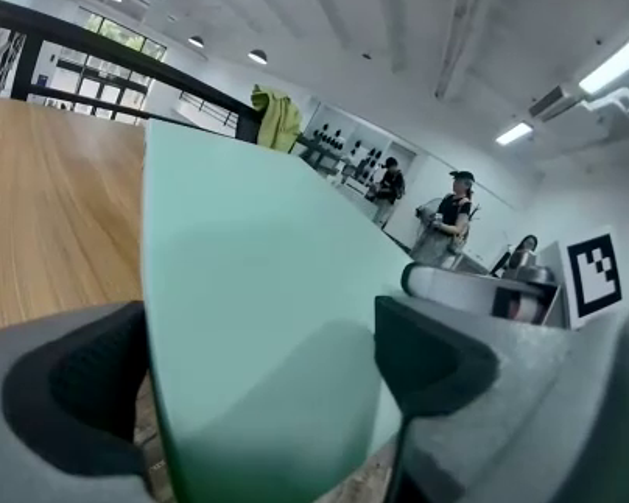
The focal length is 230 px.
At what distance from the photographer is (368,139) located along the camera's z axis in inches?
226.10

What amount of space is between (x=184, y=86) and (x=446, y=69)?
4.503m

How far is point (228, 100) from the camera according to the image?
3.275ft

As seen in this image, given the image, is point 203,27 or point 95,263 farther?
point 203,27

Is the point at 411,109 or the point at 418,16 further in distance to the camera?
the point at 411,109

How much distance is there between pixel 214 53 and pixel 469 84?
7.297 m

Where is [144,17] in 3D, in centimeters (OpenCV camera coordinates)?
(-428.8, -591.0, 304.9)

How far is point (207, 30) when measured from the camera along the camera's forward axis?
14.924ft

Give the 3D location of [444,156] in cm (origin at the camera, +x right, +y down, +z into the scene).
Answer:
(298.0, -194.1, 477.5)

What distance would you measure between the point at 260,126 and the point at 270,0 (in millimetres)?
5066

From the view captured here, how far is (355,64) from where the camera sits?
464.2 cm

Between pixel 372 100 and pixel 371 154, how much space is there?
141.8 centimetres

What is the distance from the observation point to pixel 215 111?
19.515 feet

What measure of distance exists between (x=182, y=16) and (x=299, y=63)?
12.052 ft

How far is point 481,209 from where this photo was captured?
4828 mm

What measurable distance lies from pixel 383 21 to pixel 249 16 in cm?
376.2

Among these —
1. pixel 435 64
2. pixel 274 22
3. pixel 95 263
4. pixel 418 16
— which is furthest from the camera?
pixel 274 22

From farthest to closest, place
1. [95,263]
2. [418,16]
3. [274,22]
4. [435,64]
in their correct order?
1. [274,22]
2. [435,64]
3. [418,16]
4. [95,263]

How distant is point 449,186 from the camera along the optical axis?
494.8 centimetres

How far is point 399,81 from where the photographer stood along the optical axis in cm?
454.5

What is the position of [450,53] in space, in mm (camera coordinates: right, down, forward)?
(2343, -2873, 2696)

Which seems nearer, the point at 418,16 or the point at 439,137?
the point at 418,16

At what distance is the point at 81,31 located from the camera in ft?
0.911
